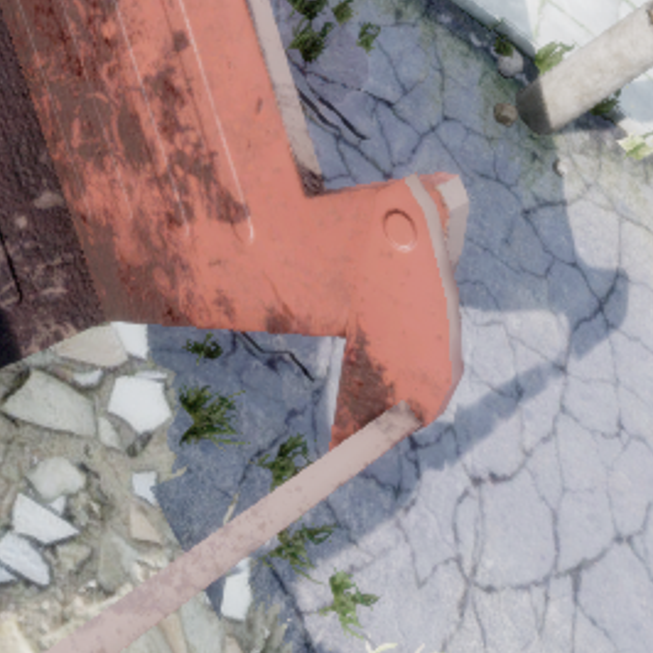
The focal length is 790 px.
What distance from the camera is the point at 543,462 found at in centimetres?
598

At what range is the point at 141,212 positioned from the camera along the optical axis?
8.12 ft

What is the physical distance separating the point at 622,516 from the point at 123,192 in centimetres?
495

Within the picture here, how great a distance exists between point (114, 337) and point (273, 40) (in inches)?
116

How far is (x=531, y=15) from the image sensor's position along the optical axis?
777 cm

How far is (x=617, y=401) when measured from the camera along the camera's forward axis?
6.59 m

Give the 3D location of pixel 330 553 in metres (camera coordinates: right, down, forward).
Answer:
(0.00, 1.25, 4.87)

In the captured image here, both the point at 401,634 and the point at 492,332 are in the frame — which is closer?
the point at 401,634

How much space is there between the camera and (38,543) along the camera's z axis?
11.7 ft

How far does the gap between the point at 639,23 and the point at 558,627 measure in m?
4.39

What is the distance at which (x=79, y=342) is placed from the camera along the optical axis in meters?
4.31

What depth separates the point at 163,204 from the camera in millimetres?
2356

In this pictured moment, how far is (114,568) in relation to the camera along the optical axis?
377 centimetres

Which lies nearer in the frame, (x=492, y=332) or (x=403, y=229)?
(x=403, y=229)

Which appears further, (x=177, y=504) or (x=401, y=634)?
(x=401, y=634)

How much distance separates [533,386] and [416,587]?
182 cm

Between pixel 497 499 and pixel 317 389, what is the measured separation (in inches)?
58.2

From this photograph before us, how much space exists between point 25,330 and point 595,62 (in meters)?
5.39

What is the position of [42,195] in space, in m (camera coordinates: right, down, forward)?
(-1.06, -0.50, 2.80)

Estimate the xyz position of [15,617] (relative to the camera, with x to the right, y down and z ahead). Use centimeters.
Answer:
(-126, 113, 332)

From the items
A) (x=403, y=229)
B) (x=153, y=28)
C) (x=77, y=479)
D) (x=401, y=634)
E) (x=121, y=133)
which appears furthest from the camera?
(x=401, y=634)

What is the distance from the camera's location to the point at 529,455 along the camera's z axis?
5.92 meters

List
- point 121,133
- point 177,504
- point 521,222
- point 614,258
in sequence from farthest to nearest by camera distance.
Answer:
point 614,258 > point 521,222 > point 177,504 > point 121,133
